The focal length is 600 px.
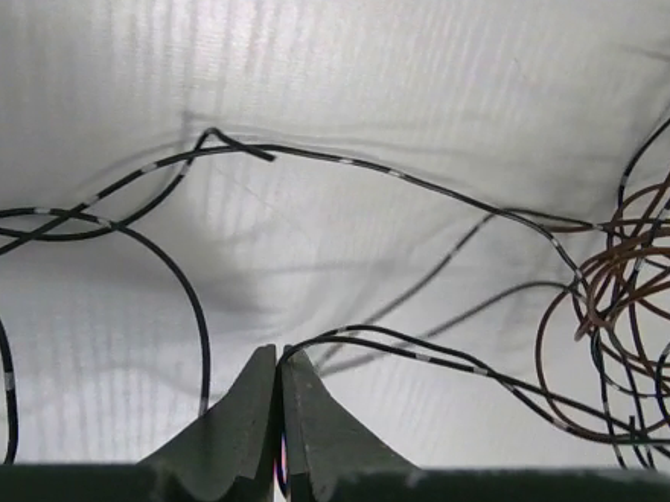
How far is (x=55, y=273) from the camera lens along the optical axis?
0.406 feet

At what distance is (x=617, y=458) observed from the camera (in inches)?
11.37

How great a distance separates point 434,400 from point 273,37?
0.439 feet

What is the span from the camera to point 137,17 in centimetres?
11.1

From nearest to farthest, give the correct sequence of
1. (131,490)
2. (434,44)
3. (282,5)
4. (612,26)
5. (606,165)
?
1. (131,490)
2. (282,5)
3. (434,44)
4. (612,26)
5. (606,165)

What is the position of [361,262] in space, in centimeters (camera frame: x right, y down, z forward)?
(0.6, 0.4, 16.3)

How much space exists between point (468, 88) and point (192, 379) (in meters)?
0.10

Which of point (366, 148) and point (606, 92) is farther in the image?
point (606, 92)

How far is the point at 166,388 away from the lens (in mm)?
151

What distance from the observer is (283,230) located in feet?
0.48

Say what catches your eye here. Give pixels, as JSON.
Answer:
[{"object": "black strand", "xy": [481, 370]}]

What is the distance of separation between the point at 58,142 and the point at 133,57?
0.02 metres

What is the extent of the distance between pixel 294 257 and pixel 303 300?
1.4 cm

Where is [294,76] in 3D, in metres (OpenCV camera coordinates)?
(-0.010, -0.037, 0.131)

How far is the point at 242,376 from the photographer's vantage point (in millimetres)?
116

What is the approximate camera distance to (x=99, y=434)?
0.485 ft

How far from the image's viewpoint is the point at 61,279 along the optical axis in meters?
0.12

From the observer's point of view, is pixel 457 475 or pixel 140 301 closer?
pixel 457 475
